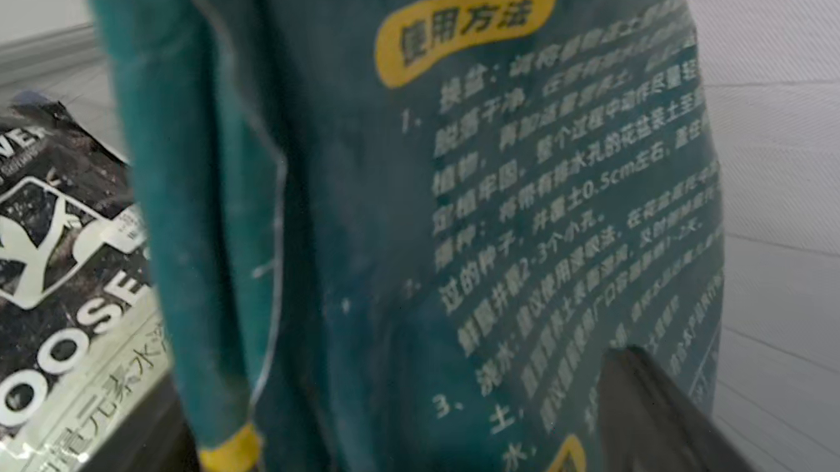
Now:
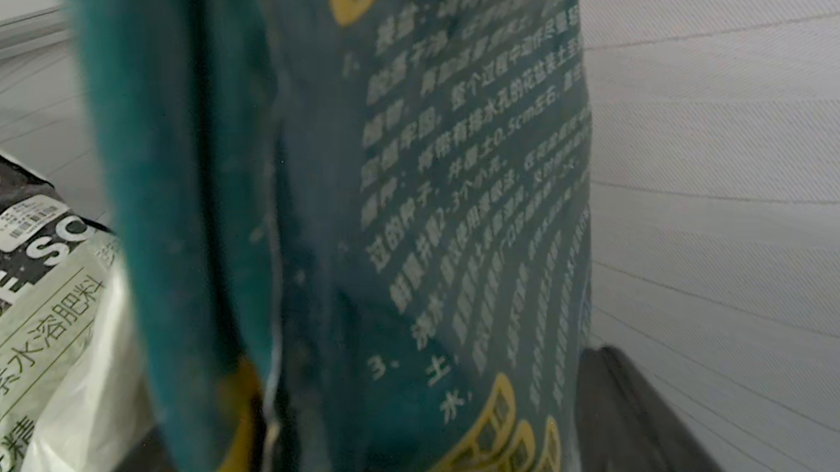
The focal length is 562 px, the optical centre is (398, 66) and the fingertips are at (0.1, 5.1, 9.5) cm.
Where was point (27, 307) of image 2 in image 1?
[145, 310]
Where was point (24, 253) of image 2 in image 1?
[141, 255]
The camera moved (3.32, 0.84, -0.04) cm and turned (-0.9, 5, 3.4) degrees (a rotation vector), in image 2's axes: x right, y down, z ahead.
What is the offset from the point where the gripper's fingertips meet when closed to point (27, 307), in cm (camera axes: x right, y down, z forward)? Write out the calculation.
In image 1: (145, 310)
Lens distortion: small
Without the rotation = (145, 310) rotated by (0.9, -5, -3.4) degrees = (101, 326)
Parallax in x = 101 − 27 = 74 px
Pixels from centre = 101 − 398 = -297 px
Depth = (focal length × move right − pixels from centre × move ahead) ÷ parallax = (562 × 3.32 − (-297) × (-0.04)) ÷ 74 = (1865.84 − 11.88) ÷ 74 = 1853.96 ÷ 74 = 25.1 cm
Right of the camera ≈ -16.7 cm
Down from the camera ≈ 10.1 cm
From the fingertips = (right, down, depth) − fingertips = (-16.7, 10.1, 25.1) − (0.1, 5.1, 9.5) = (-16.8, 5.0, 15.6) cm
Between the fingers? no
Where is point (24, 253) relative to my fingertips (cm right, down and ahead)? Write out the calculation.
In image 1: (141, 255)
Lens distortion: small
Without the rotation = (141, 255) rotated by (0.9, -5, -3.4) degrees = (93, 270)
Parallax in x = 93 − 24 = 69 px
Pixels from centre = 93 − 398 = -305 px
Depth = (focal length × move right − pixels from centre × move ahead) ÷ parallax = (562 × 3.32 − (-305) × (-0.04)) ÷ 69 = (1865.84 − 12.2) ÷ 69 = 1853.64 ÷ 69 = 26.9 cm
Right of the camera ≈ -18.0 cm
Down from the camera ≈ 8.4 cm
From the fingertips = (right, down, depth) − fingertips = (-18.0, 8.4, 26.9) − (0.1, 5.1, 9.5) = (-18.1, 3.3, 17.4) cm
Between the fingers? no
